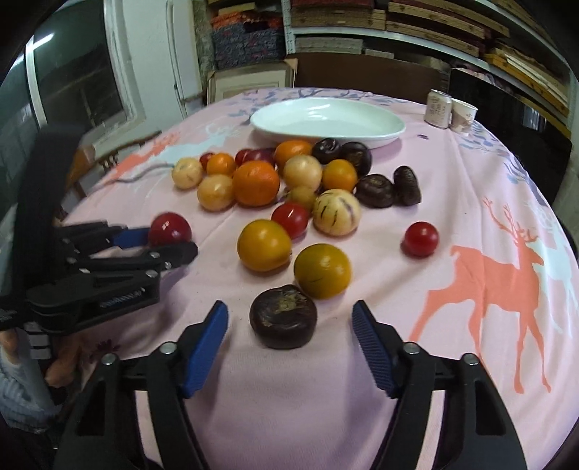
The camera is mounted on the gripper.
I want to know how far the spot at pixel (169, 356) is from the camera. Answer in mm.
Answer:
67 mm
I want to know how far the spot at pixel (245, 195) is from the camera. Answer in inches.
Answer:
7.9 in
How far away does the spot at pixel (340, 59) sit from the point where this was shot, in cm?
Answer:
87.9 cm
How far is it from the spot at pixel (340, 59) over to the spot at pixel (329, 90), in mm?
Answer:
641 mm
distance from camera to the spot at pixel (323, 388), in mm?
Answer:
106 mm
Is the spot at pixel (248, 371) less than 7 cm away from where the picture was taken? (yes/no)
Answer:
no
